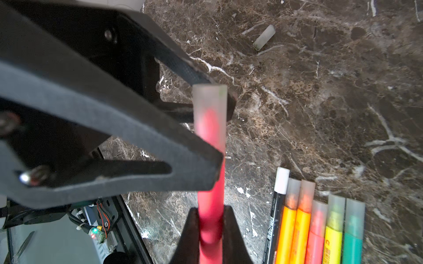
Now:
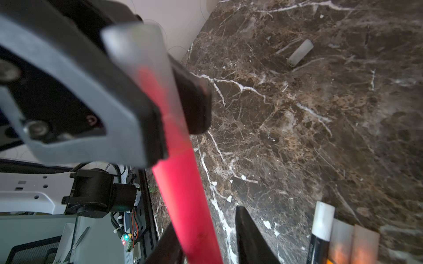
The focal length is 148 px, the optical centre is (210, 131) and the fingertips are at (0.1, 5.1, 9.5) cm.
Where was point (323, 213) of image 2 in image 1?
[282, 175]
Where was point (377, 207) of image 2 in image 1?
[315, 165]
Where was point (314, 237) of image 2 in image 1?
[276, 193]
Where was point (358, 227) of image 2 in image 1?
[303, 180]
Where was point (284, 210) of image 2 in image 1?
[253, 177]
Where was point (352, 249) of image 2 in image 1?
[300, 196]
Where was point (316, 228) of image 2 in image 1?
[277, 187]
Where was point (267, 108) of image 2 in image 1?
[236, 90]
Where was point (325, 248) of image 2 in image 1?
[283, 199]
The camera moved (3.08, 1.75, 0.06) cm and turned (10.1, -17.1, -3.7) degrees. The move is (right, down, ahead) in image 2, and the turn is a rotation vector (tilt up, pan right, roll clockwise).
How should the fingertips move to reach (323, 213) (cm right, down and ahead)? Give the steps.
In image 1: (282, 175)
Lens distortion: small
With the camera's turn undone = (282, 175) rotated by (-10.1, 17.1, 3.7) degrees = (353, 229)
Disparity in x = 353 - 323 = 30 px
Pixels from centre = 353 - 210 = 143 px
Depth = (focal length * move right - pixels from centre * move ahead) / disparity = (148 * 3.08 - 143 * 0.06) / 30 = (455.84 - 8.58) / 30 = 447.26 / 30 = 14.9 cm
Right of the camera ~ 11.4 cm
Down from the camera ~ 7.8 cm
From the fingertips = (right, down, depth) - fingertips = (11.4, 7.8, 14.9) - (0.1, 5.1, 9.5) = (11.3, 2.7, 5.4) cm
Is that point where the fingertips would close? no
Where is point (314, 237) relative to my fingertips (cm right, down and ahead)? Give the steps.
In image 1: (276, 193)
Lens distortion: small
With the camera's turn undone = (276, 193) rotated by (-10.1, 17.1, 3.7) degrees = (345, 253)
Disparity in x = 345 - 314 = 31 px
Pixels from centre = 345 - 210 = 135 px
Depth = (focal length * move right - pixels from centre * move ahead) / disparity = (148 * 3.08 - 135 * 0.06) / 31 = (455.84 - 8.1) / 31 = 447.74 / 31 = 14.4 cm
Right of the camera ~ 10.1 cm
Down from the camera ~ 9.6 cm
From the fingertips = (right, down, depth) - fingertips = (10.1, 9.6, 14.4) - (0.1, 5.1, 9.5) = (10.0, 4.5, 4.9) cm
Is that point where the fingertips would close? no
